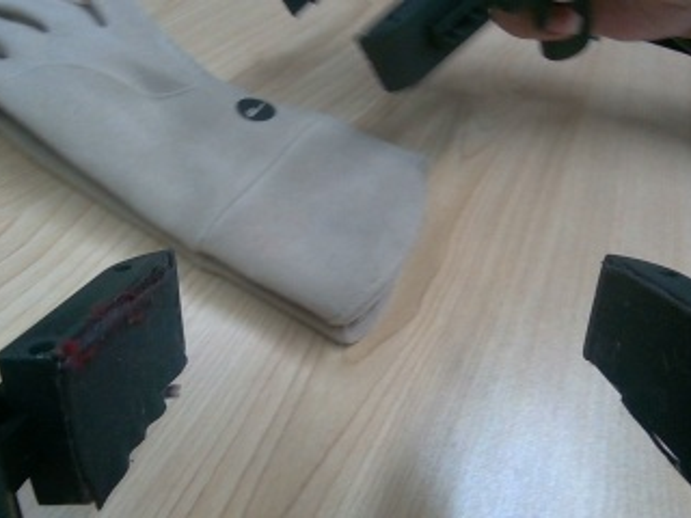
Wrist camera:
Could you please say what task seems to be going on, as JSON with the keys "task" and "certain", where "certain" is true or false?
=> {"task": "reaching towards the gloves on the table, perhaps to pick them up", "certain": false}
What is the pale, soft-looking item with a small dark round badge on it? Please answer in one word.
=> Glove
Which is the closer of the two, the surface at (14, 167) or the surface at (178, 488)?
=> The surface at (178, 488).
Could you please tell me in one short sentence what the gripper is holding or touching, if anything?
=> The gripper's jaws are open and it isn't holding anything.
